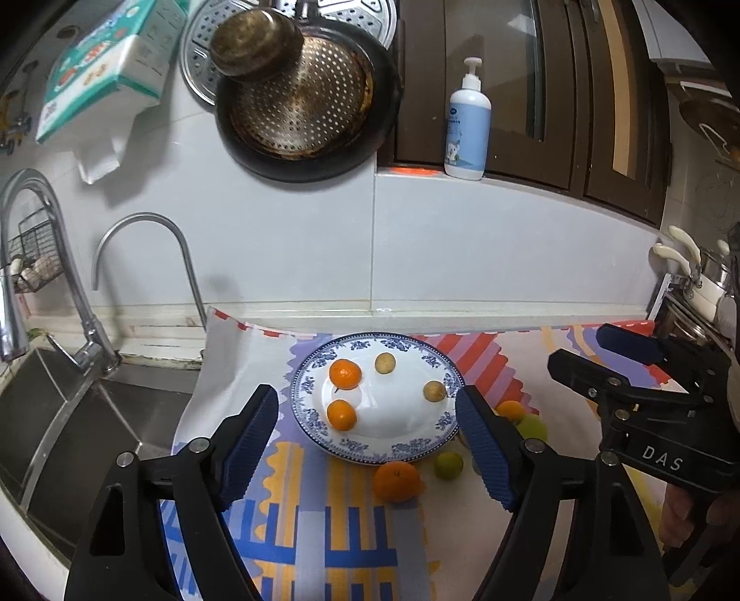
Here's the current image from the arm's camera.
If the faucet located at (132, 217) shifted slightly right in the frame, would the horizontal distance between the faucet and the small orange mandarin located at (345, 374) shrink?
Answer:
yes
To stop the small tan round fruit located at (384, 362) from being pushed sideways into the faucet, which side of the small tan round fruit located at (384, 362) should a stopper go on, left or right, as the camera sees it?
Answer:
left
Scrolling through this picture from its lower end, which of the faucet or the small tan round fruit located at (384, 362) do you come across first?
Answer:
the small tan round fruit
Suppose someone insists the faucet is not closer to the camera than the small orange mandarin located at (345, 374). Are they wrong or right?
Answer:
wrong
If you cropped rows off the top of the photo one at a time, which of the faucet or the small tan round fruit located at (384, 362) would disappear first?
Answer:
the faucet
